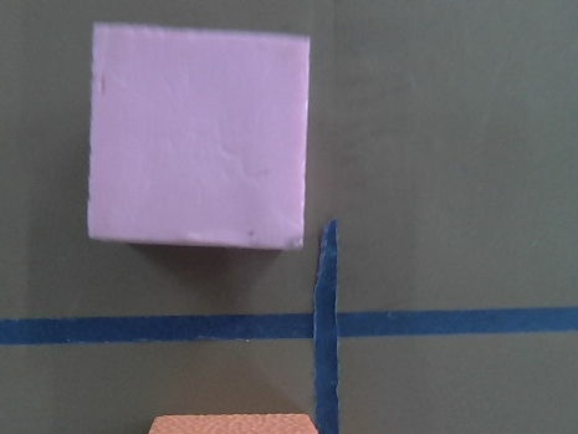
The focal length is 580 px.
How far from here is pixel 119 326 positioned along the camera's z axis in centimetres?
21.8

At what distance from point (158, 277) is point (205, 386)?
4.6 cm

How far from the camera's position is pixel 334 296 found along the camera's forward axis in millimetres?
228

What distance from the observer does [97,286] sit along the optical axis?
21.8cm

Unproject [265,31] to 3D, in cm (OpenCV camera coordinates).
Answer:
(-0.9, -7.4, 23.2)

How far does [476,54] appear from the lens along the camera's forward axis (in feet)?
0.791

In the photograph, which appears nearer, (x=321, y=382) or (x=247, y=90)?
(x=247, y=90)

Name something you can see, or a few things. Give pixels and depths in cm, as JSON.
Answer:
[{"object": "pink cube", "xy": [199, 134], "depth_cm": 16.7}]

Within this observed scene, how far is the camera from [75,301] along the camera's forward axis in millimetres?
217

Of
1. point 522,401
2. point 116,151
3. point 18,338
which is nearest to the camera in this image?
point 116,151

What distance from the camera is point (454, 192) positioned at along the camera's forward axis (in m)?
0.237

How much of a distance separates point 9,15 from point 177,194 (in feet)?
0.384

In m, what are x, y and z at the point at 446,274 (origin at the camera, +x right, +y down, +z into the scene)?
(0.063, 0.023, 0.234)

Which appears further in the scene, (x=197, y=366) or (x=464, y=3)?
(x=464, y=3)

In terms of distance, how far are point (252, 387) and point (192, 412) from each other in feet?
0.082

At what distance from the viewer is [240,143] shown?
16.8cm

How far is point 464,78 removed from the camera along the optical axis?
24.0 centimetres

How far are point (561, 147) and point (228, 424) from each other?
0.569 feet
